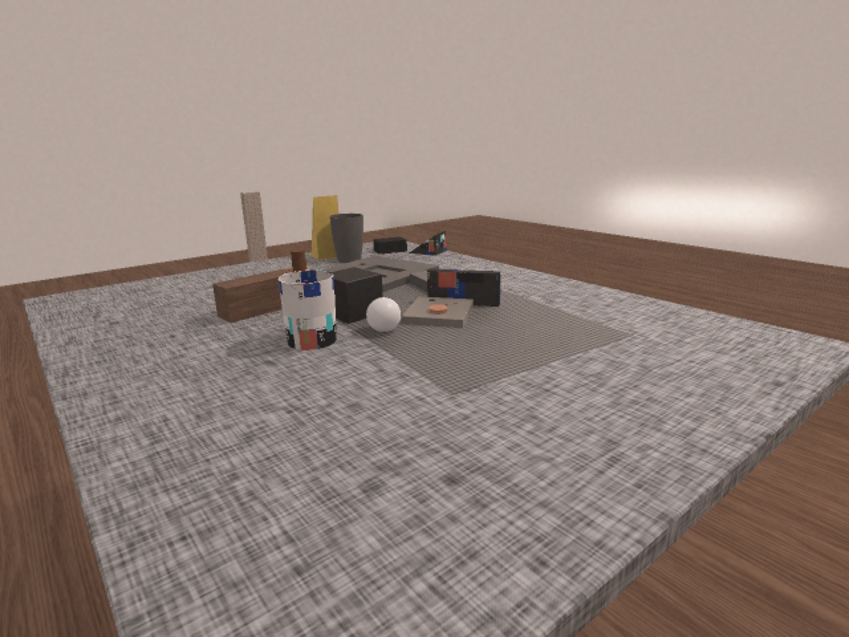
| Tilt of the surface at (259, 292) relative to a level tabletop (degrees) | 90 deg |
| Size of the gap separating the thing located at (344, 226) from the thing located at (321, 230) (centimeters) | 1.2 centimeters |
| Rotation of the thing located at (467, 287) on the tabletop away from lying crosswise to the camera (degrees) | 14 deg |
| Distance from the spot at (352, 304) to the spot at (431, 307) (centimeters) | 13.8 centimeters |
